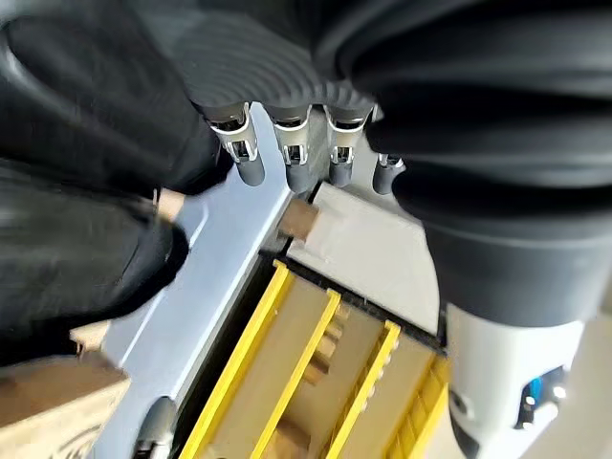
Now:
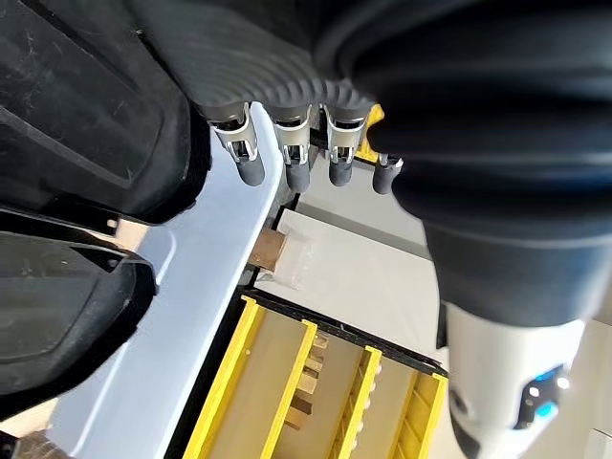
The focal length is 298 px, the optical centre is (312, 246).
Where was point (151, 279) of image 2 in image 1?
[185, 241]
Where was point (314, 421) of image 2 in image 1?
[329, 381]
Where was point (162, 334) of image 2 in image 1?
[193, 285]
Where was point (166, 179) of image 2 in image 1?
[198, 159]
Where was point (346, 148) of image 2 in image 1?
on the gripper
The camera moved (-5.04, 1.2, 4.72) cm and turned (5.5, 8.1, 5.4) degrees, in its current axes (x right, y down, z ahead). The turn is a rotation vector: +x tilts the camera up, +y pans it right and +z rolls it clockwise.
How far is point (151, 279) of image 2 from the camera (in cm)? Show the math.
Same point in image 1: (185, 241)
Lens distortion: small
Without the rotation = (185, 241) rotated by (-5.5, -8.1, -5.4) degrees = (132, 285)
Parallax in x = 132 - 151 = -19 px
Pixels from centre = 132 - 312 = -180 px
Depth = (focal length * move right - pixels from centre * move ahead) / parallax = (298 * (-5.04) - (-180) * 4.72) / (-19) = (-1501.92 - (-849.6)) / (-19) = -652.32 / (-19) = 34.3 cm
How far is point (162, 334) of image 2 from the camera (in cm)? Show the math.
Same point in image 1: (193, 285)
Lens distortion: small
Without the rotation = (193, 285) rotated by (-5.5, -8.1, -5.4) degrees = (144, 333)
Parallax in x = 144 - 162 = -18 px
Pixels from centre = 144 - 312 = -168 px
Depth = (focal length * move right - pixels from centre * move ahead) / parallax = (298 * (-5.04) - (-168) * 4.72) / (-18) = (-1501.92 - (-792.96)) / (-18) = -708.96 / (-18) = 39.4 cm
